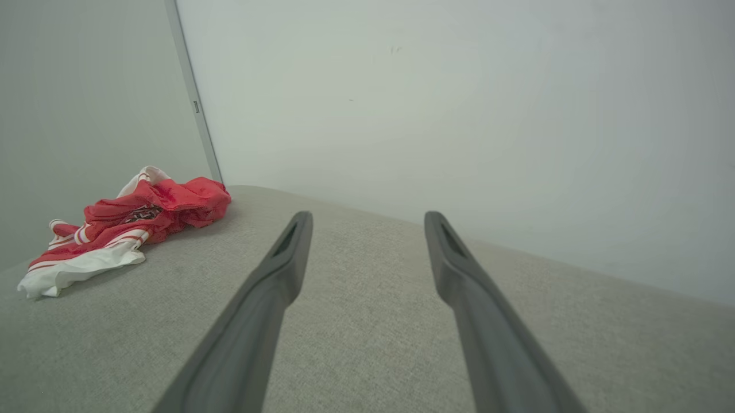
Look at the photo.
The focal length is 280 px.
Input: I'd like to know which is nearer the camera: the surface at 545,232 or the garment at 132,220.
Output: garment at 132,220
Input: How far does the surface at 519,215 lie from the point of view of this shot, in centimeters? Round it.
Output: 51
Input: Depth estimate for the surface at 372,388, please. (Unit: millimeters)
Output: 193
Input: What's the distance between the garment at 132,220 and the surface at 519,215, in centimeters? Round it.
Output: 62
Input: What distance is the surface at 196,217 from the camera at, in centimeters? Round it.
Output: 42
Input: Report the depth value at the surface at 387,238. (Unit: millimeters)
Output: 384
